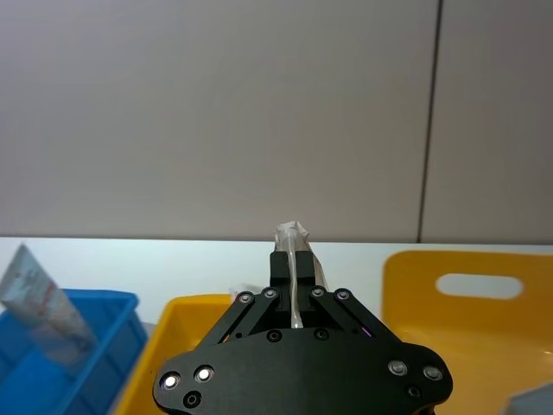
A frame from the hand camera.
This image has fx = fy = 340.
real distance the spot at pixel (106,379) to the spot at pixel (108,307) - 3.5 in
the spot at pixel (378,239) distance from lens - 21.9 in
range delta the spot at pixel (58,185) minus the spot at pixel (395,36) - 8.6 in
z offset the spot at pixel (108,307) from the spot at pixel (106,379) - 2.2 in
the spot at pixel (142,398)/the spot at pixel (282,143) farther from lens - the spot at pixel (282,143)
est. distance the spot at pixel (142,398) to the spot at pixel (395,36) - 18.7 in
